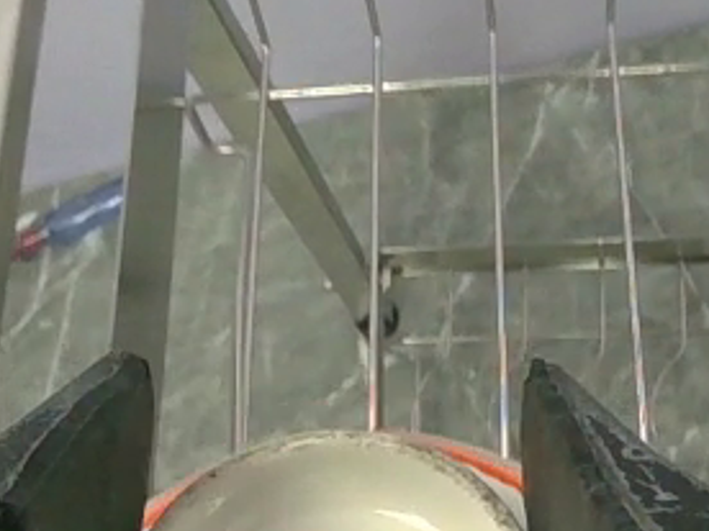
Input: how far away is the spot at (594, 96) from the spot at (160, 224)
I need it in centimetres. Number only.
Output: 43.4
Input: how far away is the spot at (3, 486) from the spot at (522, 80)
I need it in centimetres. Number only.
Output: 55.9
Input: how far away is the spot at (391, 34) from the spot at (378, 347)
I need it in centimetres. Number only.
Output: 18.2
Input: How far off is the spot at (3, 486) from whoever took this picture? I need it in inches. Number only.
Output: 3.8
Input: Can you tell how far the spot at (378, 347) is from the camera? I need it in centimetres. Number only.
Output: 56.8
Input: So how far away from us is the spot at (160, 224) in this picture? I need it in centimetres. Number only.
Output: 25.5
